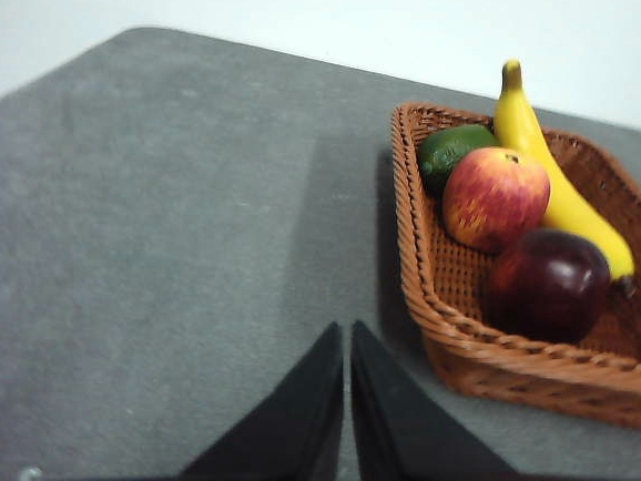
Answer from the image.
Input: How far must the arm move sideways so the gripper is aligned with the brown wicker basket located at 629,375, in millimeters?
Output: Right: 120 mm
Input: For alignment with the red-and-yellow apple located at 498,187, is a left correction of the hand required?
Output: No
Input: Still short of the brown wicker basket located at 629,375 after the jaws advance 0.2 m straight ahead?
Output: No
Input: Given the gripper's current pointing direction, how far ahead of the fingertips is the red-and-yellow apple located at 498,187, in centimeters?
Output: 20.8 cm
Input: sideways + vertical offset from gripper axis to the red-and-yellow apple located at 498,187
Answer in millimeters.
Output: Right: 97 mm and down: 27 mm
